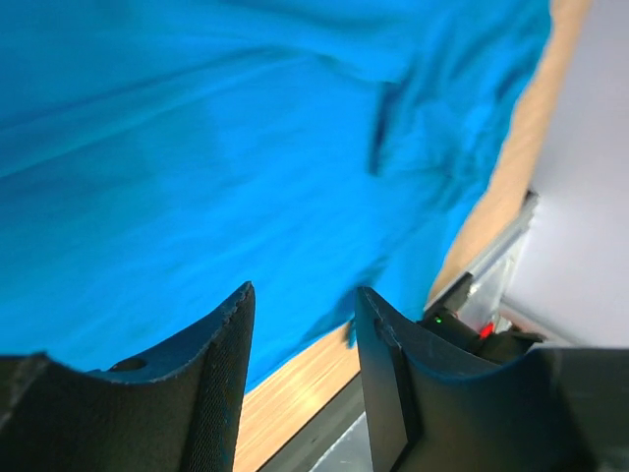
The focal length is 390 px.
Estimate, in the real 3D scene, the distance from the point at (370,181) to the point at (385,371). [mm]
215 mm
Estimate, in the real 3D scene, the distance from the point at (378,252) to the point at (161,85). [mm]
240 mm
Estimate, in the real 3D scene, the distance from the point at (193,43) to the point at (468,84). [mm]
228 mm
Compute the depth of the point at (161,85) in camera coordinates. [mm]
155 mm
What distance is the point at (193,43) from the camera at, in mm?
155 mm
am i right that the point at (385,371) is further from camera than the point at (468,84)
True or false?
False
